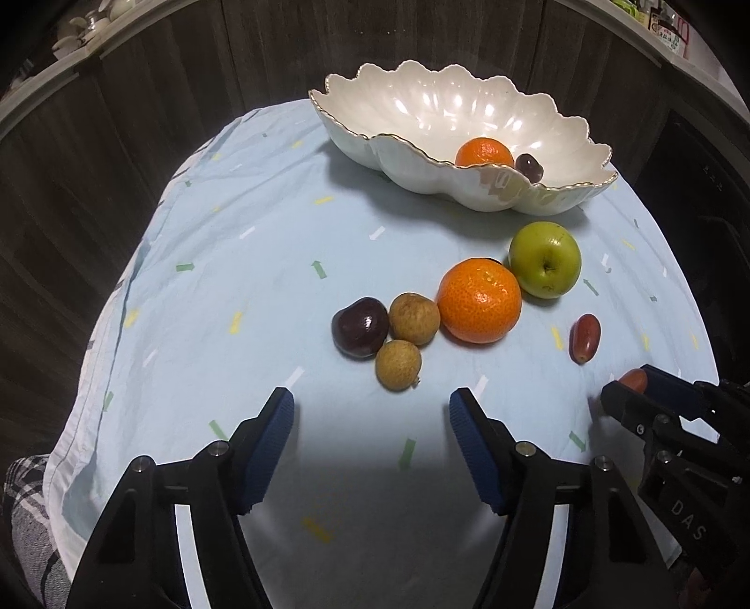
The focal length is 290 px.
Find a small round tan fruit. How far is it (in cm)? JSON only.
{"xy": [397, 360], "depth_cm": 12.8}
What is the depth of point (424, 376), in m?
0.142
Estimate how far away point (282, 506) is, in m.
0.109
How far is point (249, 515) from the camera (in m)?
0.105
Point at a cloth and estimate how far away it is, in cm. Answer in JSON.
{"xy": [274, 231], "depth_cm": 19.2}
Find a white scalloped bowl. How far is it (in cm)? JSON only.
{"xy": [404, 121], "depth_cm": 27.1}
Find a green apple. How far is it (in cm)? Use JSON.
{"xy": [545, 254], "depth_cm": 13.9}
